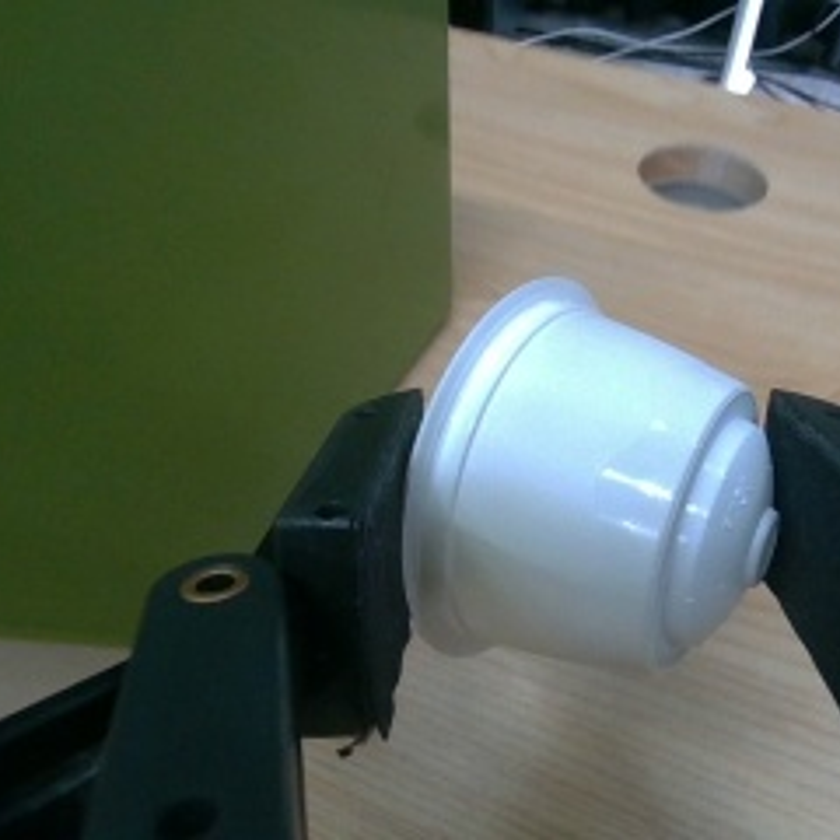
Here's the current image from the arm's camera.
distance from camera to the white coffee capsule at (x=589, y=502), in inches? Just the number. 3.3
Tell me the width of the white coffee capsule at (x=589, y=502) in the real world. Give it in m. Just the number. 0.043
